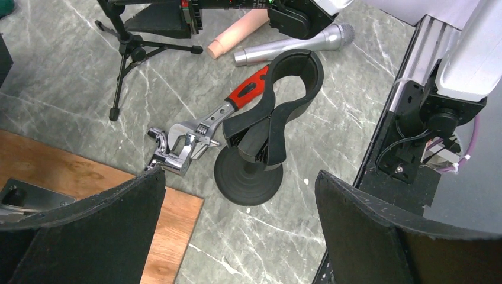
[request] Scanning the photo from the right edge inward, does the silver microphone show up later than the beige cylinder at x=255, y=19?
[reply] no
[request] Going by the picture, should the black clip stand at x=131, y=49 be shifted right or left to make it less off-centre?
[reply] right
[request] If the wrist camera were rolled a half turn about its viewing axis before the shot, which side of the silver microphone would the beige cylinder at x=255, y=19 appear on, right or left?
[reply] right
